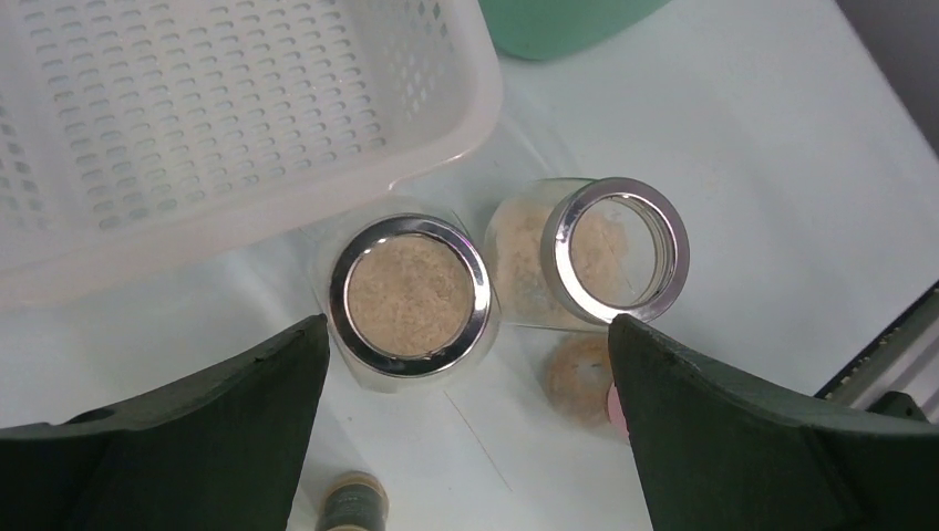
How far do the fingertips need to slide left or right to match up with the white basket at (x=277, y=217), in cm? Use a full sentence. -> Taken left-right from the claw, the white basket at (x=277, y=217) is located 7.7 cm to the left.
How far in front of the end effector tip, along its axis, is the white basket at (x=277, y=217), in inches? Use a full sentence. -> Along where the gripper points, the separation between its tips and the white basket at (x=277, y=217) is 2.2 in.
